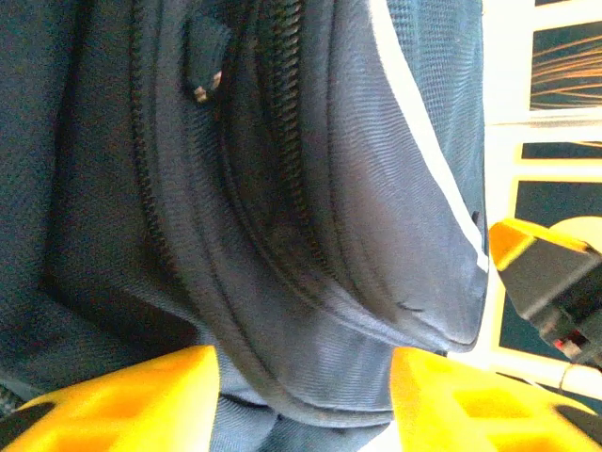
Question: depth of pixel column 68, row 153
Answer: 0.071 m

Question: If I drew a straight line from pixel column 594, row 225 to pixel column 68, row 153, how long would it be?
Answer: 0.781 m

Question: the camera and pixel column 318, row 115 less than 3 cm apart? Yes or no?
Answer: no

